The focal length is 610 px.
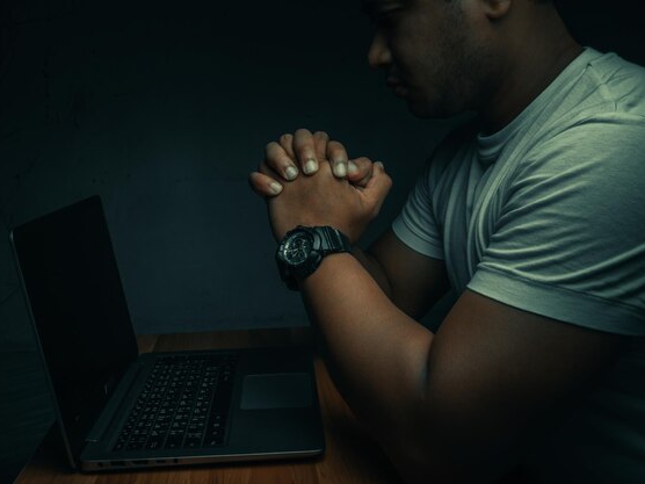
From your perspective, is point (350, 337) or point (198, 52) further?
point (198, 52)

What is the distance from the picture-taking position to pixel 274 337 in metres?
1.26

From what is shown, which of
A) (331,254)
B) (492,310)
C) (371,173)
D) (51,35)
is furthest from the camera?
(51,35)

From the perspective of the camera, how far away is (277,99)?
150 centimetres

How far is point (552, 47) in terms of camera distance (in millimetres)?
905

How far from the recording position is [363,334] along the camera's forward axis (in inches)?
29.6

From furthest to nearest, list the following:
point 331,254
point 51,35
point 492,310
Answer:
point 51,35
point 331,254
point 492,310

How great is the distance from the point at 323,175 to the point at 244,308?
733 millimetres

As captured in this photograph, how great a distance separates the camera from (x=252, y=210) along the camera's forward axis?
5.07ft

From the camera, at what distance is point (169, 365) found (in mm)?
1050

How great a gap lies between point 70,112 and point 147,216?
0.31 metres

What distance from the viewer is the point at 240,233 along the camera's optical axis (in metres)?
1.55

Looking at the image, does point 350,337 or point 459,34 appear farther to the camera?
point 459,34

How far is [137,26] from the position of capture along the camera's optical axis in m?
1.43

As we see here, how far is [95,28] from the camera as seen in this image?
4.67 feet

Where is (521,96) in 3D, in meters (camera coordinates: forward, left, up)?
(0.94, -0.30, 0.22)

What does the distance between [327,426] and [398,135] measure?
858 mm

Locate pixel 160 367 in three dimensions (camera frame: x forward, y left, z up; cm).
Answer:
(104, 27, -21)

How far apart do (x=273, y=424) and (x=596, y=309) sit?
1.46 ft

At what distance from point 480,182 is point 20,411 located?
1171mm

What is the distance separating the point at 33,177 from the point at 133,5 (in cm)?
47

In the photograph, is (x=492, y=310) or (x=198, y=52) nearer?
(x=492, y=310)

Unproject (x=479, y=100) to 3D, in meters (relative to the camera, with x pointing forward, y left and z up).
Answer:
(0.97, -0.25, 0.22)
